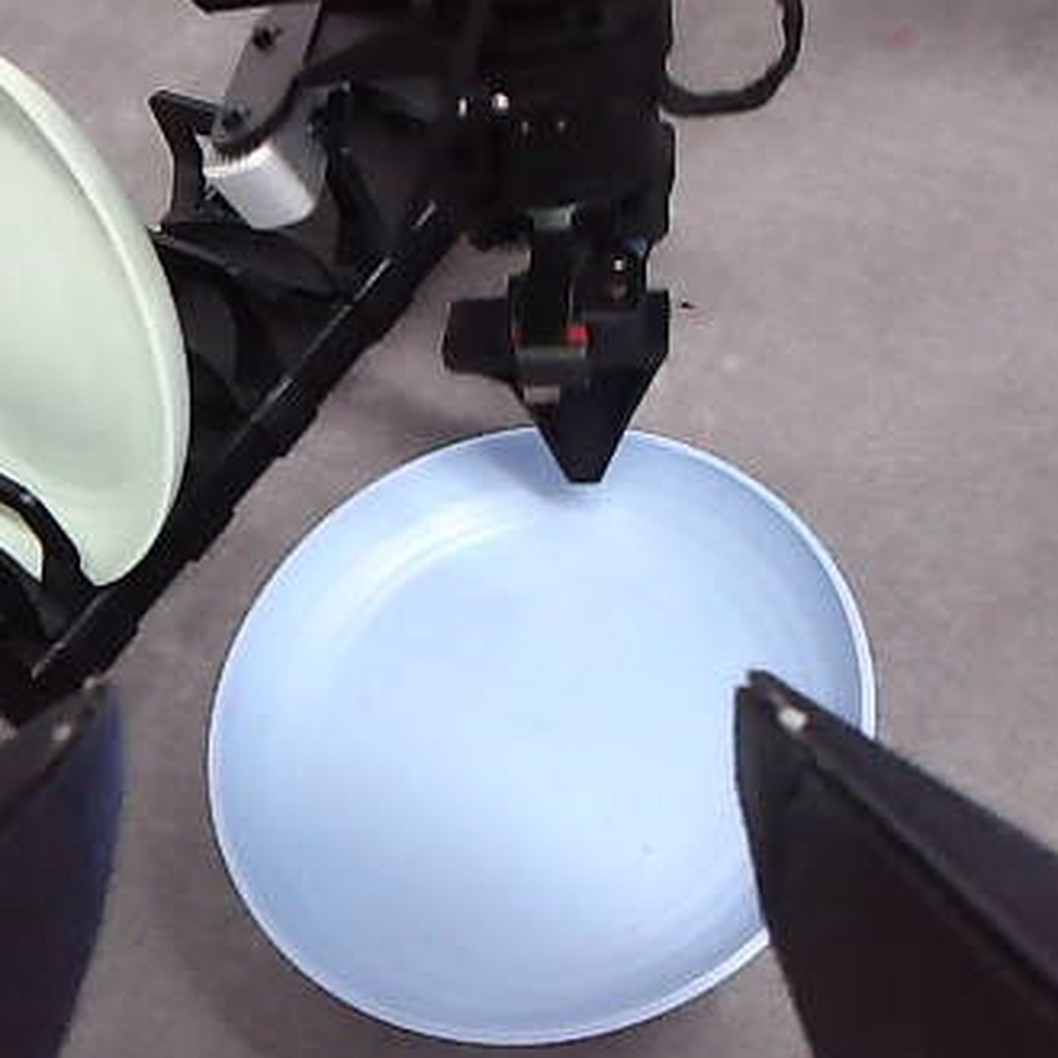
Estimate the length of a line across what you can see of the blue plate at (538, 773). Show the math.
Physical span: about 19.5 cm
Edges: (383, 1020), (675, 444)
Apparent span = sqrt((675 - 383)^2 + (1020 - 444)^2) = 646 px
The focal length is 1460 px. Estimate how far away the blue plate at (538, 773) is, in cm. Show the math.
Distance from the camera = focal length * physical span / apparent span = 1460 * 19.5 / 646 = 44.1 cm
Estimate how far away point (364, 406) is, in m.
0.555
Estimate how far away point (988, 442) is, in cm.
46.8
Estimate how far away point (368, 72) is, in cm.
37.3
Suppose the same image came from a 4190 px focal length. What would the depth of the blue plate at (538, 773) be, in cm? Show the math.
Distance from the camera = focal length * physical span / apparent span = 4190 * 19.5 / 646 = 126.5 cm
